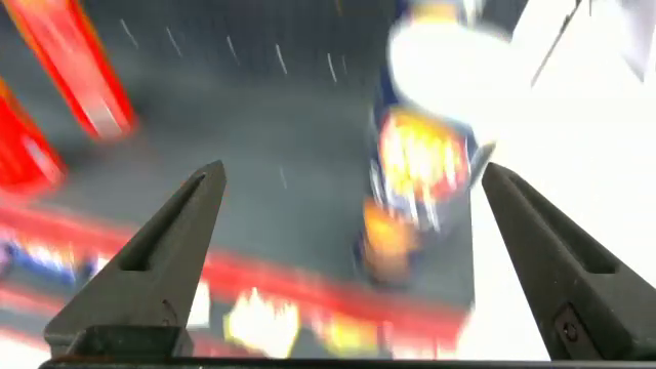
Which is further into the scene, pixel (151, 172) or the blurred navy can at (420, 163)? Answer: Pixel (151, 172)
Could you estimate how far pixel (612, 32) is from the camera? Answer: Around 0.517 m
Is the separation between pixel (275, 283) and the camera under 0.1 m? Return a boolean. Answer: False
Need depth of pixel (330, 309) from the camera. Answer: Around 0.305 m
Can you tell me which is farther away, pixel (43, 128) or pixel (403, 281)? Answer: Pixel (43, 128)
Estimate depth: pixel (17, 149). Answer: Around 0.318 m
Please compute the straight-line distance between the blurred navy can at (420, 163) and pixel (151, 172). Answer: Around 0.316 m
